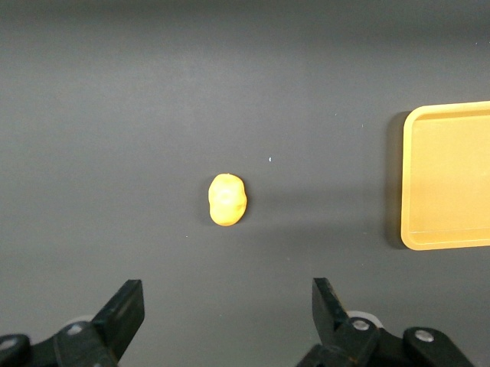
(1) Width of the potato located at (228, 199) greater than 5 cm?
Solution: Yep
(2) If I'm looking through this camera, how far away is the potato located at (228, 199)? Tell me briefly.
Solution: It's about 51.5 cm away.
